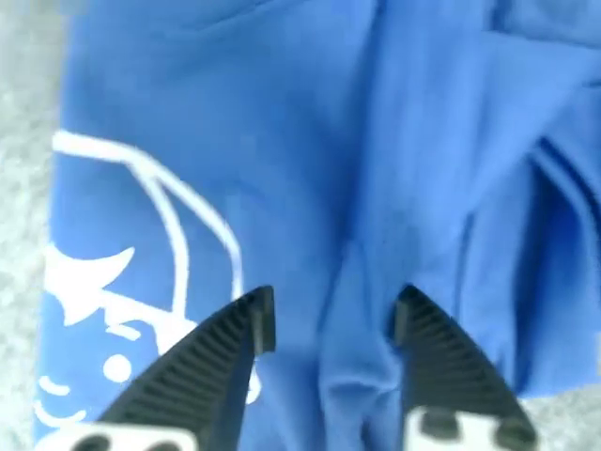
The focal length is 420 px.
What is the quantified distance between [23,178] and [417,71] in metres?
0.129

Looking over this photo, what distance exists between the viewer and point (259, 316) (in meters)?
0.117

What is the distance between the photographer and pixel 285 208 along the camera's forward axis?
0.126 metres

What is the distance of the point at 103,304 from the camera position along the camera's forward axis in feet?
0.471

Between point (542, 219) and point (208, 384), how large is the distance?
103 millimetres

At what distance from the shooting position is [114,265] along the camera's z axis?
137 millimetres

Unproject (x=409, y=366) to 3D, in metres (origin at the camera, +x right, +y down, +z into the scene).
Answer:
(0.024, 0.030, 0.092)

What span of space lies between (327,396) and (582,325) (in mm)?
82

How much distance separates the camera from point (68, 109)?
12.0 centimetres

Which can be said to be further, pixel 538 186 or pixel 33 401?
pixel 33 401

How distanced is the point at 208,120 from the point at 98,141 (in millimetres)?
31

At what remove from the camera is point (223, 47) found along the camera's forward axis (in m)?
0.116

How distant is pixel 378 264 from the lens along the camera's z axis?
0.417 ft

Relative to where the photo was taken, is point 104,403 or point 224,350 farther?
point 104,403

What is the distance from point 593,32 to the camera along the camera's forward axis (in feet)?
0.368

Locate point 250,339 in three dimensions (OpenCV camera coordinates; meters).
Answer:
(-0.013, 0.030, 0.113)

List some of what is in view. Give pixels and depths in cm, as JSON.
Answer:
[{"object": "blue shirt", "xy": [281, 140], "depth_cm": 12.2}]

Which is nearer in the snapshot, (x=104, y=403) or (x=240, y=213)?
(x=240, y=213)
